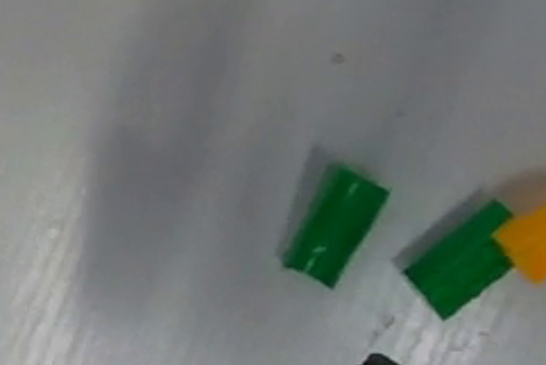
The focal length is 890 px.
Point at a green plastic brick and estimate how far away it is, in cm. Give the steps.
Pixel: (463, 261)
Opposite edges: (449, 231), (491, 285)
Size in the image = sqrt((491 - 449)^2 + (285 - 231)^2) = 68 px
Actual size: about 1.8 cm
Distance from the camera = focal length * actual size / size in the image = 890 * 1.8 / 68 = 23.6 cm
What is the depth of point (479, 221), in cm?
23.6
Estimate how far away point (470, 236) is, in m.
0.23
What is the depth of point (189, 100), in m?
0.25
